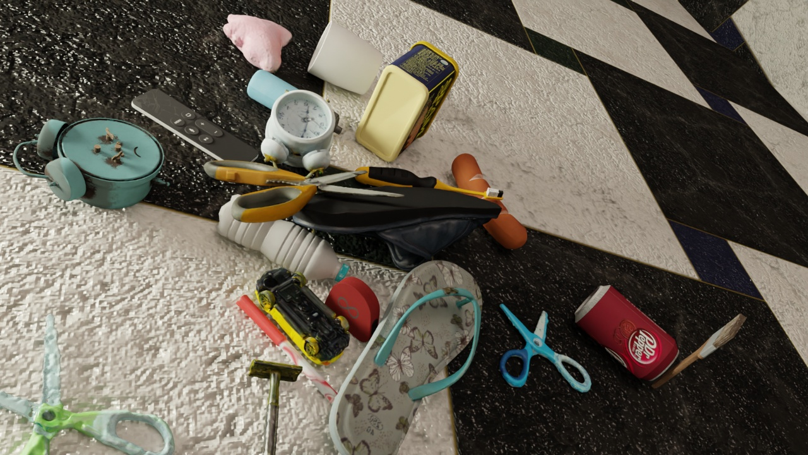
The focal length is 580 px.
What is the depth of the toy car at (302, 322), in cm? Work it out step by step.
Edges: (262, 274), (342, 354)
Actual span: about 10.5 cm
Span in pixels = sqrt((342 - 262)^2 + (354 - 274)^2) = 113 px
Depth = focal length * actual span / span in pixels = 580 * 10.5 / 113 = 53.9 cm
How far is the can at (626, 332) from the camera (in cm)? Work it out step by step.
Edges: (586, 298), (668, 368)
Actual span: about 13.1 cm
Span in pixels = sqrt((668 - 586)^2 + (368 - 298)^2) = 108 px
Depth = focal length * actual span / span in pixels = 580 * 13.1 / 108 = 70.4 cm
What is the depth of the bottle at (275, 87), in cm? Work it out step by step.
Edges: (250, 79), (341, 131)
Actual span: about 13.8 cm
Span in pixels = sqrt((341 - 250)^2 + (131 - 79)^2) = 105 px
Depth = focal length * actual span / span in pixels = 580 * 13.8 / 105 = 76.2 cm
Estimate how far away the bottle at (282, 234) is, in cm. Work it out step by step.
Edges: (219, 210), (347, 275)
Actual span: about 14.3 cm
Span in pixels = sqrt((347 - 219)^2 + (275 - 210)^2) = 144 px
Depth = focal length * actual span / span in pixels = 580 * 14.3 / 144 = 57.6 cm
